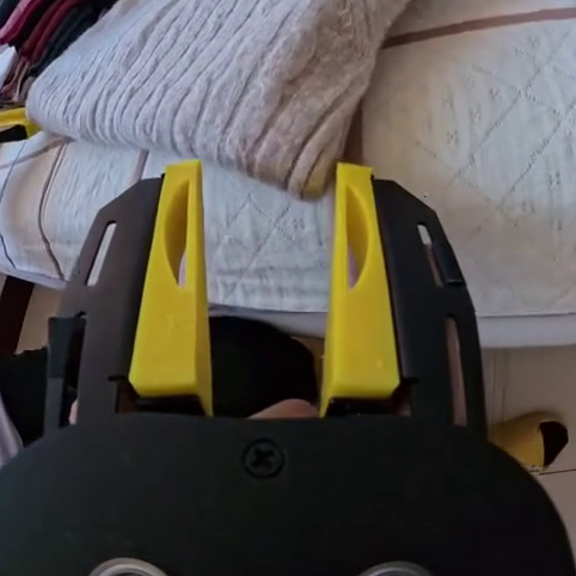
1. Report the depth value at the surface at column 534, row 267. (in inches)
~6.1 in
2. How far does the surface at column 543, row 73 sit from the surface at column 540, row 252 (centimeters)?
~10.5 cm
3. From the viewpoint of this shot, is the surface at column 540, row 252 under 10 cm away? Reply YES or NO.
NO
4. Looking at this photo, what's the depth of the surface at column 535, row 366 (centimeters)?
~60.2 cm
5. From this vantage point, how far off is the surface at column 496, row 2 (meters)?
~0.154 m
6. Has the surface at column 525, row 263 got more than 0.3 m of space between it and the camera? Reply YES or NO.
NO
